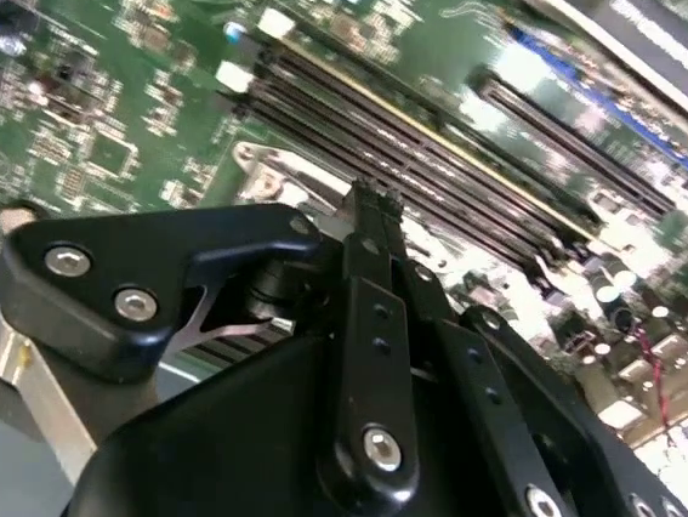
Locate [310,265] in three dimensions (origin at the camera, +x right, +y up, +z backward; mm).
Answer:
(-8, -1, -109)

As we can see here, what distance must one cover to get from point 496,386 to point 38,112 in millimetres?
183

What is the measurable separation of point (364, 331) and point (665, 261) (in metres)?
0.181

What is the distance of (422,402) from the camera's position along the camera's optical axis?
0.086 m

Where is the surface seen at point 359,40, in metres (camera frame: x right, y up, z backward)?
(0.005, 0.073, -0.158)

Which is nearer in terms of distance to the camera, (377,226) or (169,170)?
(377,226)

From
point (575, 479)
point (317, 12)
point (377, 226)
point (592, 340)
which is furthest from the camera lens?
point (592, 340)

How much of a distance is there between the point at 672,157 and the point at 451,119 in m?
0.081

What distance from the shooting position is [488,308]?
0.125 meters

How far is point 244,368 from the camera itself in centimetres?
7.5

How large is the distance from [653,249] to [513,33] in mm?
112

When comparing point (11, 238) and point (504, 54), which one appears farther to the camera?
point (504, 54)

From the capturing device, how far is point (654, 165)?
0.182 metres

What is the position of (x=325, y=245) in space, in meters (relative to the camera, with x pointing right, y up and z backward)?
(-0.005, 0.003, -0.119)

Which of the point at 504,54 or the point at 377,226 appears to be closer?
the point at 377,226

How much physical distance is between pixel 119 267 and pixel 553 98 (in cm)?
15.5

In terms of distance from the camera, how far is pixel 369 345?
0.081m

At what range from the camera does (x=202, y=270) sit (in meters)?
0.089

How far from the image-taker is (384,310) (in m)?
0.093

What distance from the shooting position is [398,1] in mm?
152

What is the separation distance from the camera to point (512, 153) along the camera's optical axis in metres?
0.179

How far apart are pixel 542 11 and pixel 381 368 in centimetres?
8.7

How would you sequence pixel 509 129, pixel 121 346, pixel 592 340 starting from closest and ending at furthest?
pixel 121 346
pixel 509 129
pixel 592 340
